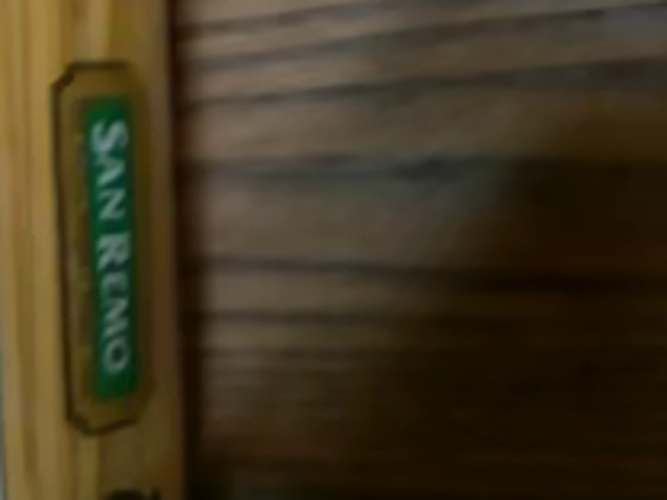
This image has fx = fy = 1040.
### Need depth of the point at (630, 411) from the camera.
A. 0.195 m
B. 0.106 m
B. 0.106 m

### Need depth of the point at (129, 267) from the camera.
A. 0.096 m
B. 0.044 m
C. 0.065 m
A. 0.096 m

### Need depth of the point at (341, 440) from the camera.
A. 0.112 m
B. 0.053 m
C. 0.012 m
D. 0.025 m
A. 0.112 m

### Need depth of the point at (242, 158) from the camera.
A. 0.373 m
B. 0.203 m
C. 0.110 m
C. 0.110 m

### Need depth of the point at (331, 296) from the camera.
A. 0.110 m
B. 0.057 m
A. 0.110 m

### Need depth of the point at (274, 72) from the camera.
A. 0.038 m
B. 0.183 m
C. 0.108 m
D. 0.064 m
C. 0.108 m

